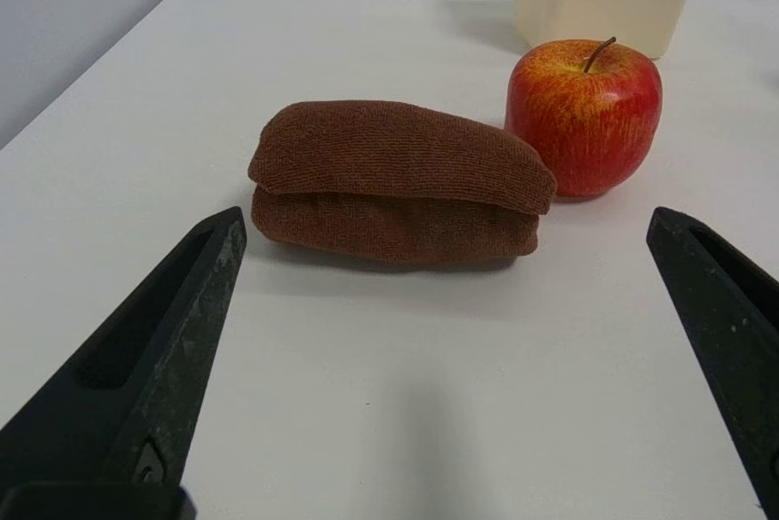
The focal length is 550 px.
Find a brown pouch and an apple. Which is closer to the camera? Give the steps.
Brown pouch: pixel (398, 184), depth ≈ 21.7 cm
Apple: pixel (582, 113), depth ≈ 25.5 cm
Comparison: 21.7 < 25.5
Closer: brown pouch
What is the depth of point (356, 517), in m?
0.175
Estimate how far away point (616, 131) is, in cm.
25.9
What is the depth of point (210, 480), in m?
0.182
